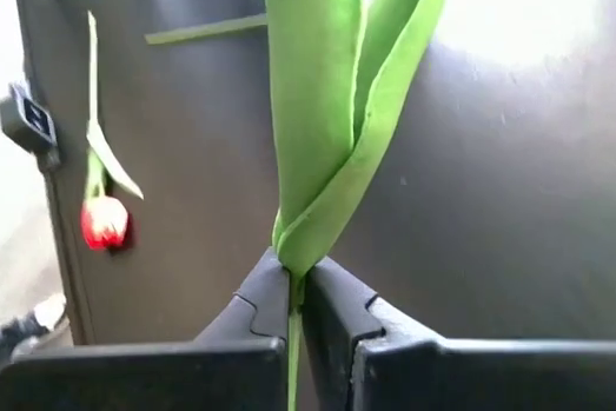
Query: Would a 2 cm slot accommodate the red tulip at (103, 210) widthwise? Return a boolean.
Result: False
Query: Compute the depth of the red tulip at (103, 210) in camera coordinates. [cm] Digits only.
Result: 33.7
